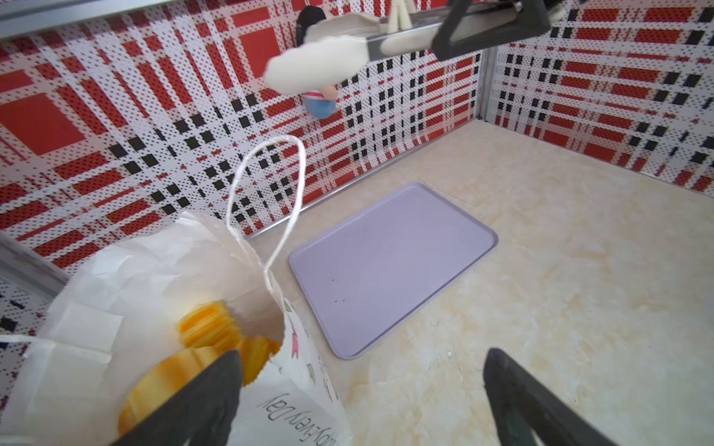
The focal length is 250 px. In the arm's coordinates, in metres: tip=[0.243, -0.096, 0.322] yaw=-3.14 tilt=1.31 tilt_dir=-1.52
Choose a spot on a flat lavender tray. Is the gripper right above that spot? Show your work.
Flat lavender tray: pixel (390, 262)
Going straight down, the gripper lands: below the picture
Error right in the picture ≈ 0.012 m
Error up in the picture ≈ 0.285 m
Picture right, in the arm's axes = (cos(yaw), sin(yaw)) = (cos(-3.14), sin(-3.14)) = (-1.000, -0.002)
Picture up, in the arm's axes = (-sin(yaw), cos(yaw)) = (0.002, -1.000)
Move = error right × picture right + error up × picture up = 0.012 × (-1.000, -0.002) + 0.285 × (0.002, -1.000) = (-0.011, -0.285) m
Target = tip + move = (0.243, -0.096) + (-0.011, -0.285) = (0.232, -0.381) m
Length of the move = √((-0.011)² + (-0.285)²) = 0.285 m
Lined up (within 0.02 m)? 0.285 ≥ 0.02, so no
